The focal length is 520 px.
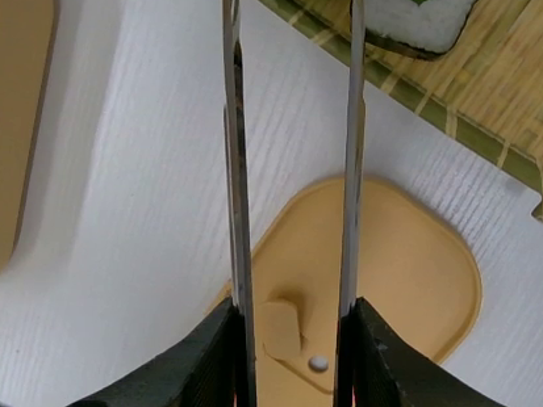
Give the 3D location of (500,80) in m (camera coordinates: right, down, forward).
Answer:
(0.091, -0.049, 0.201)

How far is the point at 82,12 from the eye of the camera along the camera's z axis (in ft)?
0.793

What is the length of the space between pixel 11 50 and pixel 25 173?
0.070 m

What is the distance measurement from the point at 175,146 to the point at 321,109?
0.232ft

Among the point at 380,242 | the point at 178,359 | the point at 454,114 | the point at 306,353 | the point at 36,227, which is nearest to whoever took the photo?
the point at 178,359

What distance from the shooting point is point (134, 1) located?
0.235 metres

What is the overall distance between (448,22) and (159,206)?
0.500ft

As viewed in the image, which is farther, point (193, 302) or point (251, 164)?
point (193, 302)

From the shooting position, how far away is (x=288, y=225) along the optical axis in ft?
0.774

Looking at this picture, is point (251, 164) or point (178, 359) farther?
point (251, 164)

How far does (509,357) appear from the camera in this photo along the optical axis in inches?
9.18

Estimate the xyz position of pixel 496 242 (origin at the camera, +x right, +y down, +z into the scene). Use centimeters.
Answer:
(10.1, 1.7, 22.3)

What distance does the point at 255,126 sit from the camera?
23.5 cm

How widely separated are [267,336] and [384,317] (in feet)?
0.187

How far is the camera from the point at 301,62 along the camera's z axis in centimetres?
22.4

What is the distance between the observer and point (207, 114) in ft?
0.785

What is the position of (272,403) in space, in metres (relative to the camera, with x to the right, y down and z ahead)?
(0.001, 0.103, 0.259)

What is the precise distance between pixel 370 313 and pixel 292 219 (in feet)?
0.366

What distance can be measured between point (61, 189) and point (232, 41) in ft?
0.374

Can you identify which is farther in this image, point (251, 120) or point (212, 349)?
point (251, 120)

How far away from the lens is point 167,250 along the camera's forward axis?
0.849 feet

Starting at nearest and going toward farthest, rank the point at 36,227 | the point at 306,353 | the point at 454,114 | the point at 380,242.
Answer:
the point at 454,114 → the point at 380,242 → the point at 306,353 → the point at 36,227

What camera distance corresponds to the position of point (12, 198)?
25.6 centimetres
